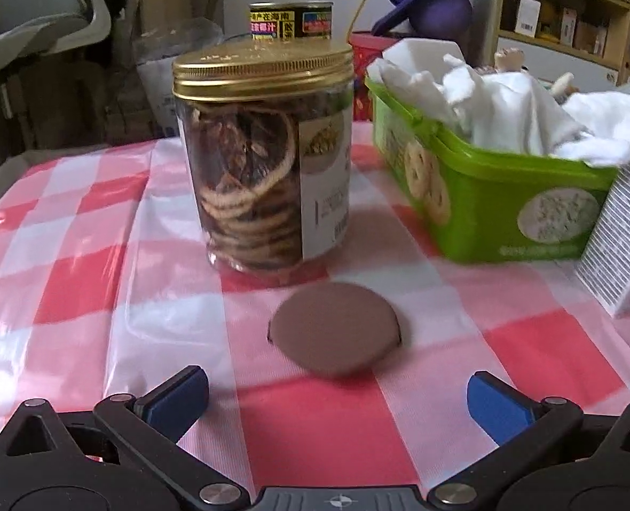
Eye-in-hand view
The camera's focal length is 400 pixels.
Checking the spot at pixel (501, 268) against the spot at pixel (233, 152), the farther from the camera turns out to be the spot at pixel (501, 268).
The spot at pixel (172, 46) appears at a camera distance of 878 mm.
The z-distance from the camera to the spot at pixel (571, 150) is 169 mm.
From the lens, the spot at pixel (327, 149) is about 164 mm away.
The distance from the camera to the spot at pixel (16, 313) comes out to 177 mm.
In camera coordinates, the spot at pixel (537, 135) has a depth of 172 mm.
